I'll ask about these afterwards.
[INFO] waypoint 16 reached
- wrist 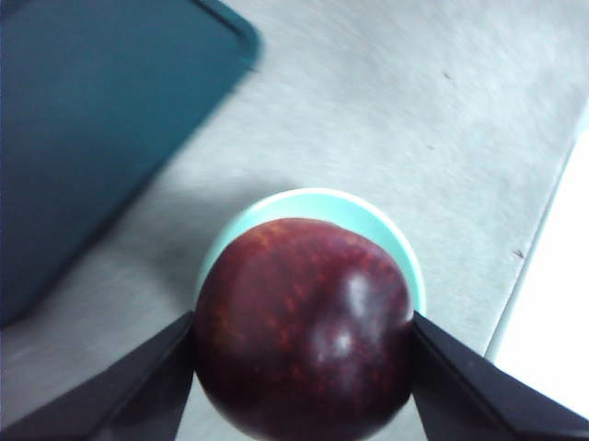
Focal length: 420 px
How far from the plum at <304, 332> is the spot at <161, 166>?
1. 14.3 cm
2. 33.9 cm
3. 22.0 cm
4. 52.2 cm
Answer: 3
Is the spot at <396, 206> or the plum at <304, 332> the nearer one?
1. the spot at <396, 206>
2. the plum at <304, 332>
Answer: 2
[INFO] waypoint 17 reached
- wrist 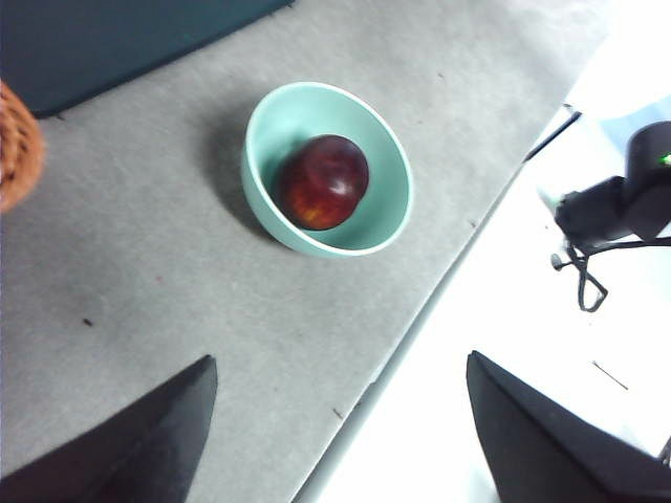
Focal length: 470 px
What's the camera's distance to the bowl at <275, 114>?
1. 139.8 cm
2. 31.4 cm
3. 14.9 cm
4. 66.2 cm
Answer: 2
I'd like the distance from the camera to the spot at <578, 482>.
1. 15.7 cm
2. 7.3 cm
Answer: 2
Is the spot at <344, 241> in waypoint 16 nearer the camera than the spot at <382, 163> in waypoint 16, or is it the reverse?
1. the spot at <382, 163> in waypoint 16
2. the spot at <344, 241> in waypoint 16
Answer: 2
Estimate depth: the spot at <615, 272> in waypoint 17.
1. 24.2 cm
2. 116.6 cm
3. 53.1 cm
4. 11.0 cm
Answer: 3
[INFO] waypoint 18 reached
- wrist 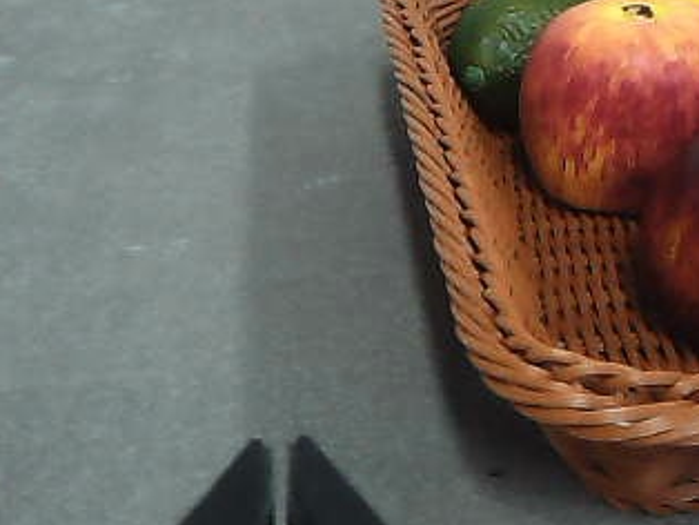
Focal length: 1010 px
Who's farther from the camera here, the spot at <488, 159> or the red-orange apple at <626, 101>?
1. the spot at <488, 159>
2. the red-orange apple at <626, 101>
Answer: 1
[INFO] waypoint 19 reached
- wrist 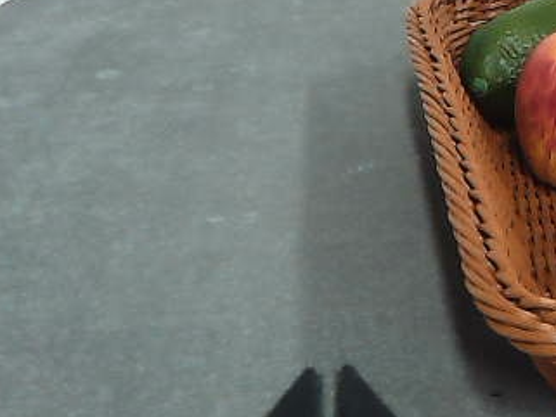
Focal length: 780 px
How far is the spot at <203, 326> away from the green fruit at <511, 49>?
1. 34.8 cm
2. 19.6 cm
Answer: 2
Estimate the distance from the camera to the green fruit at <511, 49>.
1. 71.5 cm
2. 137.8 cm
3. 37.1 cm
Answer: 3
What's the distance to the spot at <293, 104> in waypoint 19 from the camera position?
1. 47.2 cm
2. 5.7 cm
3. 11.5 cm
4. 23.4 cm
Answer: 1
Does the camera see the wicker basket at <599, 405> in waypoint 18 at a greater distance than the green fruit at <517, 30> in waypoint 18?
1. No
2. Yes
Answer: 1
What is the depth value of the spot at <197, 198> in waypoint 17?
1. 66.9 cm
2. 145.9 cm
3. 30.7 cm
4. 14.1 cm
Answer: 3
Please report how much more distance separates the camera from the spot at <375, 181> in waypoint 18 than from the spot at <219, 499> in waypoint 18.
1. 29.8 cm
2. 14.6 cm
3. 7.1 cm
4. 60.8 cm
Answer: 1
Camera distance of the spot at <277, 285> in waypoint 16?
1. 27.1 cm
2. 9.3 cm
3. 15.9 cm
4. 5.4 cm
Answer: 2
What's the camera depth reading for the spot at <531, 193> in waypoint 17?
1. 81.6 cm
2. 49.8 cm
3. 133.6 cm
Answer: 2
